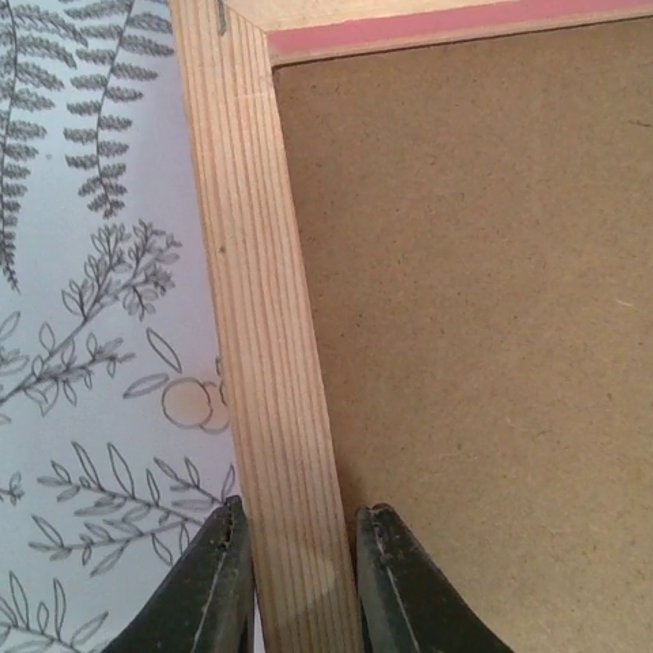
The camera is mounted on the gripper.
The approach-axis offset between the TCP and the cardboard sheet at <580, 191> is 38 mm.
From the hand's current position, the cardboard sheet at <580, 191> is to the right.
